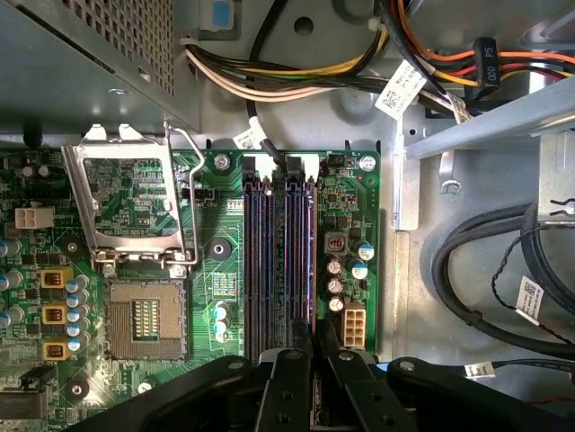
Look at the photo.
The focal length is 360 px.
Is the open processor socket small enough across to fit a 2 cm opening?
Answer:
no
Camera distance of the open processor socket? Reply in plain English.
Answer:
Its depth is about 18.0 cm.
How distant is the ram at (x=312, y=260) from the green motherboard at (x=349, y=217)? Reply in plain English.
Answer:
roughly 3.1 cm
